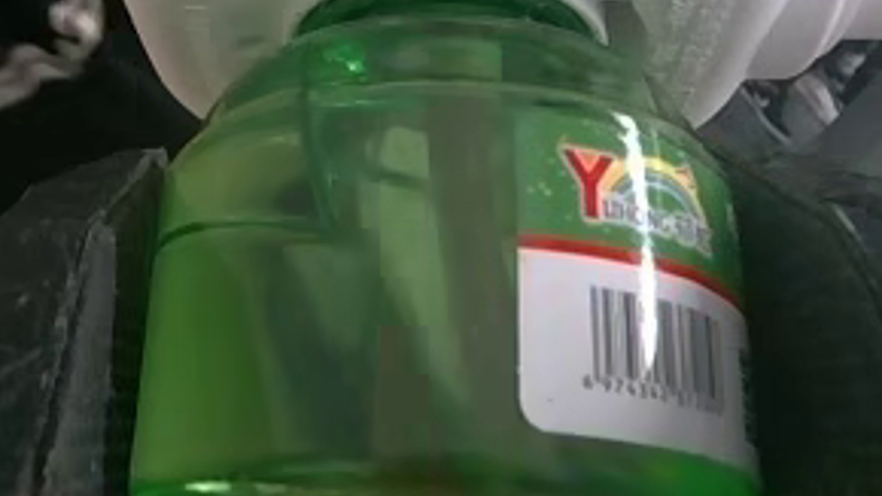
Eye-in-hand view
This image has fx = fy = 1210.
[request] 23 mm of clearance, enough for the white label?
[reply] yes
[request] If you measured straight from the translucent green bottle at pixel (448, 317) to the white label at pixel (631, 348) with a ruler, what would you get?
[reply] about 11 mm
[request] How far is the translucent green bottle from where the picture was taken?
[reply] about 69 mm
